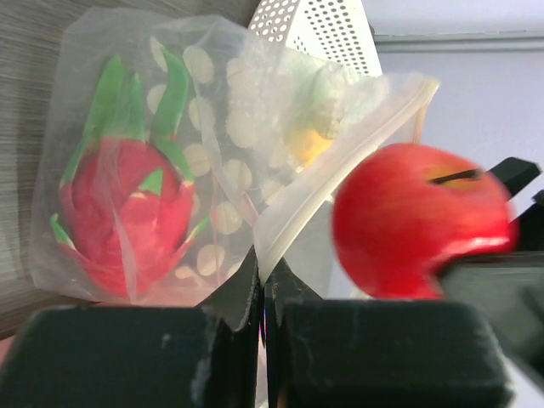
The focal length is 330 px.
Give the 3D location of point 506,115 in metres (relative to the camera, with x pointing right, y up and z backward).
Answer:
(0.460, 0.179, -0.651)

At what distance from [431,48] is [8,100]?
2.451 feet

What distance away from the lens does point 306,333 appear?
32 millimetres

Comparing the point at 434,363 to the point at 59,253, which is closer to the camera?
the point at 434,363

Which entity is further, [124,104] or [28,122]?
[124,104]

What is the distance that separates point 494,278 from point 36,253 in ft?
0.963

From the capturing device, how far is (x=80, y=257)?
0.244 metres

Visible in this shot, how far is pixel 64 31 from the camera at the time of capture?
0.768 ft

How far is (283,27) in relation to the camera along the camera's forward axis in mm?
327

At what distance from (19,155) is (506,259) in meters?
0.291

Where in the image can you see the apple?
[416,221]

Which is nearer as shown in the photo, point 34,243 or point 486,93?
point 34,243

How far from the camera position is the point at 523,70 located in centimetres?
62.9

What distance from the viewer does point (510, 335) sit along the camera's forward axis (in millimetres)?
143

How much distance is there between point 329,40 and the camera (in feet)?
1.621

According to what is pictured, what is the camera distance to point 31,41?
0.721ft

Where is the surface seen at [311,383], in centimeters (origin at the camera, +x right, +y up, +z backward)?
(0.3, -1.6, -3.0)

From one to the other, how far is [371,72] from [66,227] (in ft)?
1.633
